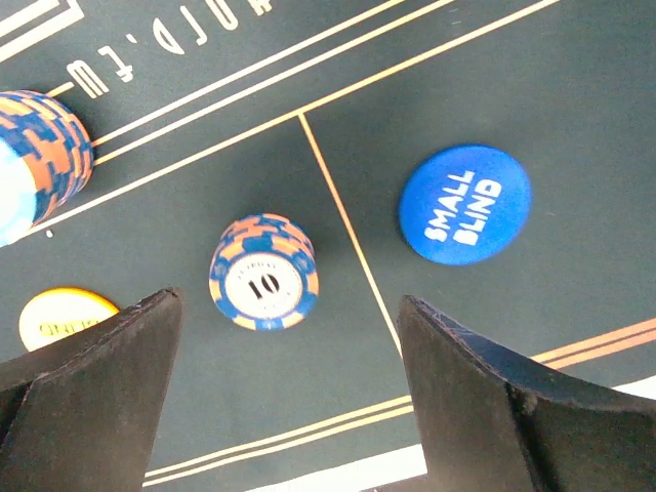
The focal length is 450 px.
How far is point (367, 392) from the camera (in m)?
0.223
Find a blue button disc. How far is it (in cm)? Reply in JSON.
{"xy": [466, 194], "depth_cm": 16.7}
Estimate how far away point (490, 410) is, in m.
0.076
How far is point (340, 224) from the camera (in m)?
0.177
